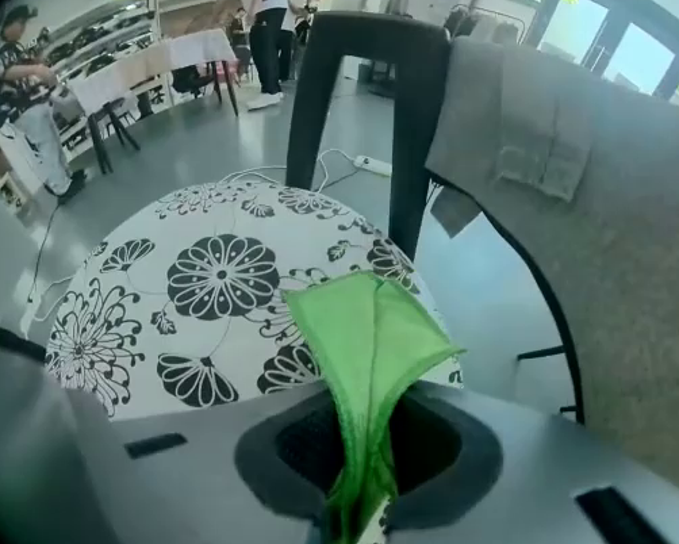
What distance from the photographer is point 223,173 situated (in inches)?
38.62

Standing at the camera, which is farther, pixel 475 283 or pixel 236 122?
pixel 236 122

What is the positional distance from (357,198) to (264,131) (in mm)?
950

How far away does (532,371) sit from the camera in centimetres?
56.2

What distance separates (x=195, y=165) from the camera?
1.026 m

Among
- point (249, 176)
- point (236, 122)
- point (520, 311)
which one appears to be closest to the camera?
point (520, 311)

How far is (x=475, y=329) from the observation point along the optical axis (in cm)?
67.3

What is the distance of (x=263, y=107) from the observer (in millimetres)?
1562

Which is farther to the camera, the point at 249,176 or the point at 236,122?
the point at 236,122

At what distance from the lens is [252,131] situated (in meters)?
1.261

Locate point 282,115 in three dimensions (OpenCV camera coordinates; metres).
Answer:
(-0.502, -1.264, 1.438)

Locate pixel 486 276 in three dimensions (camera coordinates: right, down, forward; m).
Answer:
(0.671, 0.019, 0.791)

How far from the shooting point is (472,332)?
669 millimetres

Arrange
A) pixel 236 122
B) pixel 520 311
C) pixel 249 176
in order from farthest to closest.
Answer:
pixel 236 122, pixel 249 176, pixel 520 311

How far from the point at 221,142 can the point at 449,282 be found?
5.267 feet

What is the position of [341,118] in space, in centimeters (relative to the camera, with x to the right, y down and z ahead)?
(-1.9, -125.9, 146.4)

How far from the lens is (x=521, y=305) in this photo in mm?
717

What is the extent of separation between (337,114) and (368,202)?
1.208 m

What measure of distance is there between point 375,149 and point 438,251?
81.1 centimetres

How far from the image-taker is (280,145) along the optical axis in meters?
1.151

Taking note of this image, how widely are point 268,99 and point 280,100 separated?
0.147 m

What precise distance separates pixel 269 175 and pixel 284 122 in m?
0.748
